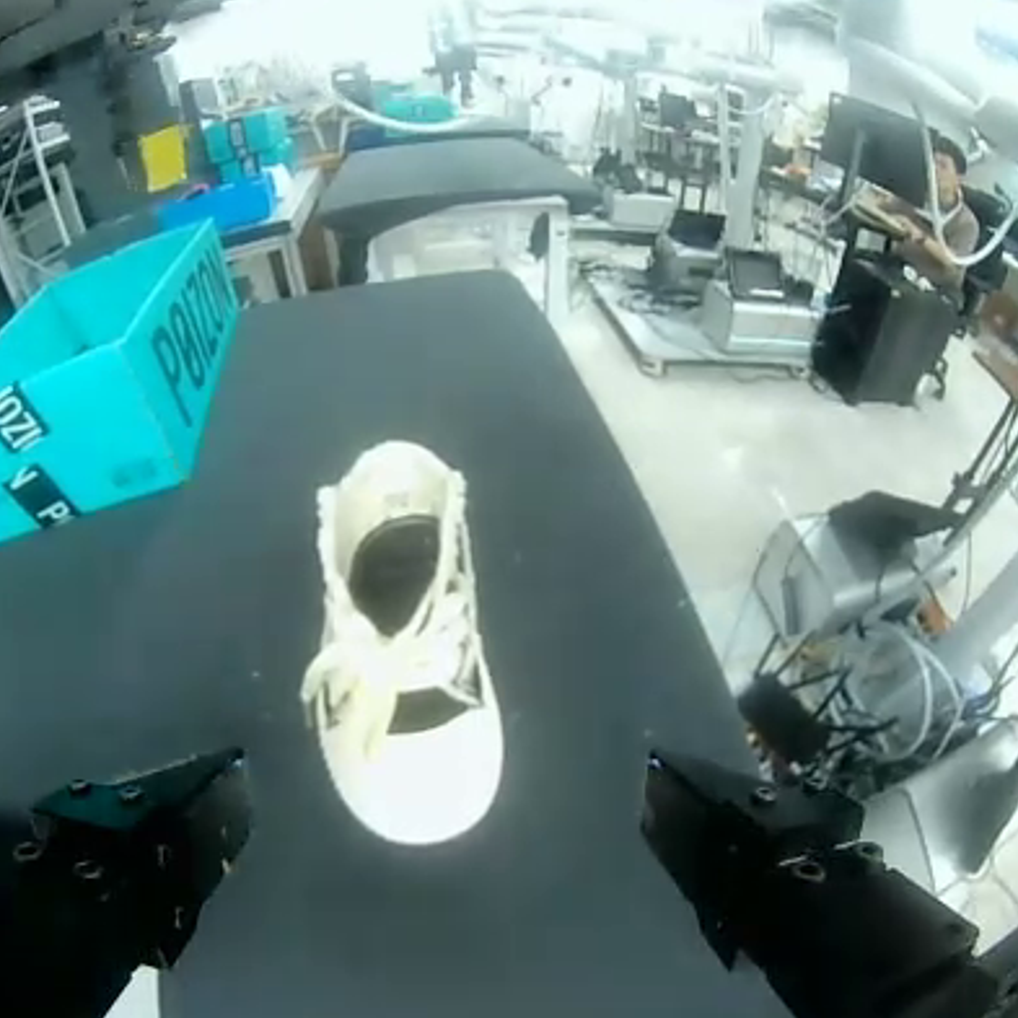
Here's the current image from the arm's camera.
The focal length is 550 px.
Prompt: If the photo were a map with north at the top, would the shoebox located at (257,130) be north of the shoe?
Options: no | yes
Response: yes

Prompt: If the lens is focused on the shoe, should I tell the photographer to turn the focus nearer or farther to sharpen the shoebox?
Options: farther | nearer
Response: farther

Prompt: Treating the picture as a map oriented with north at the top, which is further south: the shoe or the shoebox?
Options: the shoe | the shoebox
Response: the shoe

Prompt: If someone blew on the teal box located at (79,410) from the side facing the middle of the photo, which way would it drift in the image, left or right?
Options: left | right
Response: left

